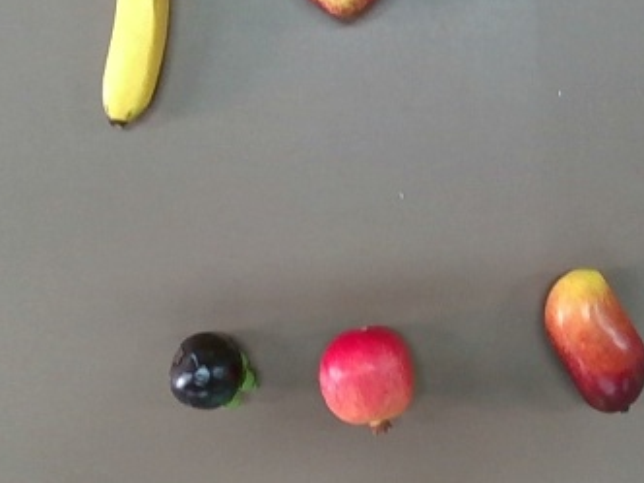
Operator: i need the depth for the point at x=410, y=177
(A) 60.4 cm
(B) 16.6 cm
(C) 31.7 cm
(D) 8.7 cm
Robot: (A)
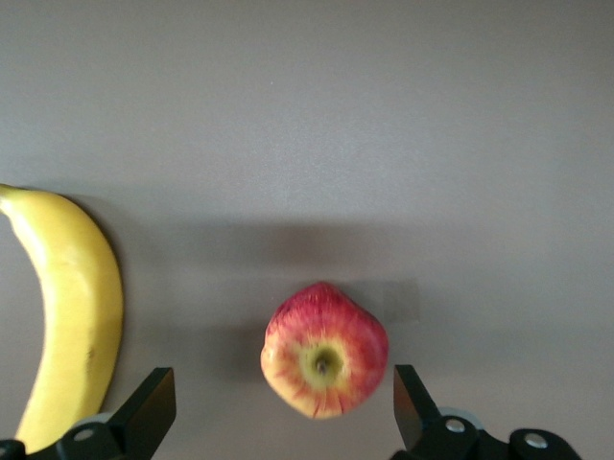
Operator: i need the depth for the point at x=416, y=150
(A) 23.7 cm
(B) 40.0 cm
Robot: (A)
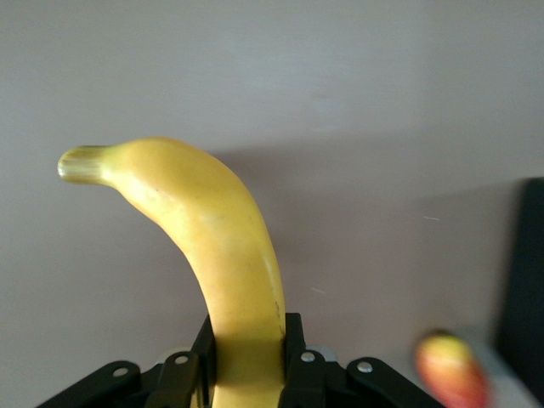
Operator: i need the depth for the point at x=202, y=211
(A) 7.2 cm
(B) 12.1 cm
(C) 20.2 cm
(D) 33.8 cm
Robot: (B)
